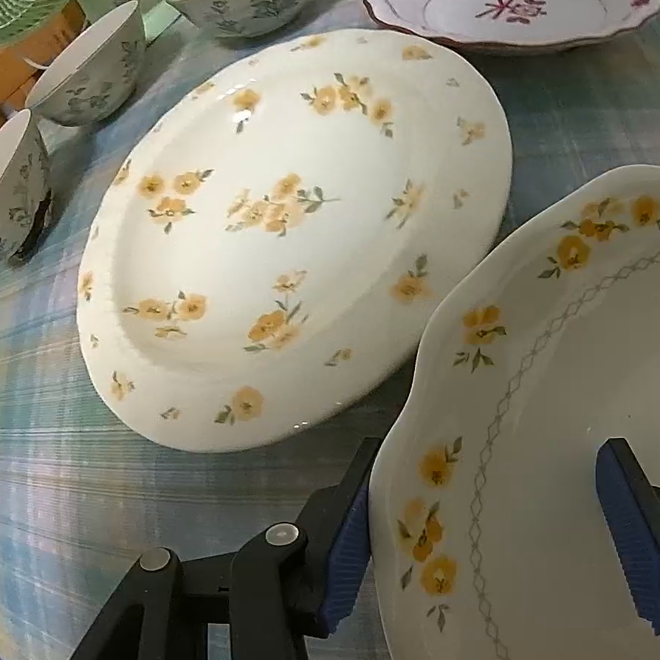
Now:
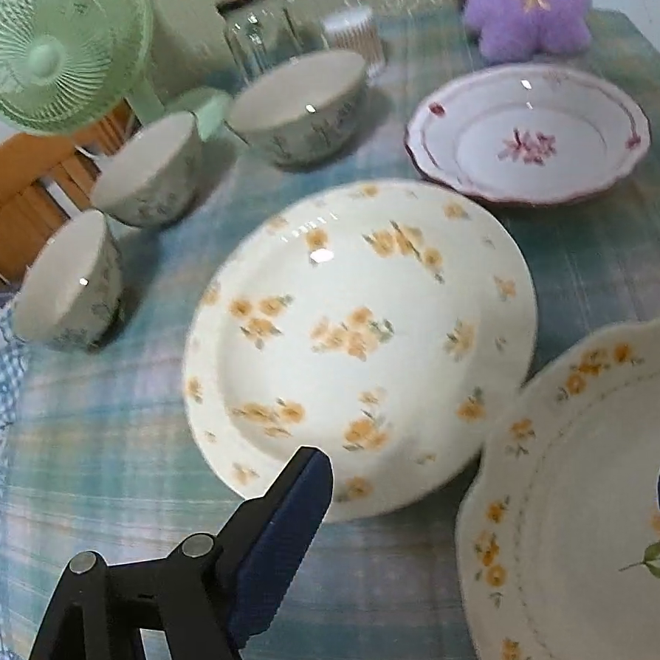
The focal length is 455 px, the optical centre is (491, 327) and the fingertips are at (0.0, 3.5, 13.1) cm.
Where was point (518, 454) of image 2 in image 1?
[476, 364]
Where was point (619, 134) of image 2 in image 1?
out of view
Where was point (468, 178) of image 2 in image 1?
[436, 29]
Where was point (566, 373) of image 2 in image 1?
[558, 234]
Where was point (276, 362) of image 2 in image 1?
[182, 247]
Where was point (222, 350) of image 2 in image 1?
[122, 236]
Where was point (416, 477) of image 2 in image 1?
[325, 385]
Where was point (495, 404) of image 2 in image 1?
[445, 278]
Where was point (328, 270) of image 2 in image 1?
[255, 135]
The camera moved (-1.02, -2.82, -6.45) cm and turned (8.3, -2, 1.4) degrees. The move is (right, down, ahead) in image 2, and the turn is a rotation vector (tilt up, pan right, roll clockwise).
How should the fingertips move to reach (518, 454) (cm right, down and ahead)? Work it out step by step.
Same point in image 1: (476, 364)
Lens distortion: too large to triangulate
Depth ≈ 18.8 cm
Right of the camera ≈ 1.1 cm
Down from the camera ≈ 5.4 cm
Offset = (right, down, depth) - fingertips = (1.1, 5.4, 18.8) - (0.0, 3.5, 13.1) = (1.1, 1.9, 5.7) cm
Between the fingers? no
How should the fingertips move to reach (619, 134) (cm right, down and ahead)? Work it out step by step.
Same point in image 1: out of view, so can't triangulate
Depth ≈ 30.3 cm
Right of the camera ≈ 9.3 cm
Down from the camera ≈ -14.1 cm
Offset = (right, down, depth) - fingertips = (9.3, -14.1, 30.3) - (0.0, 3.5, 13.1) = (9.3, -17.6, 17.2) cm
Between the fingers? no
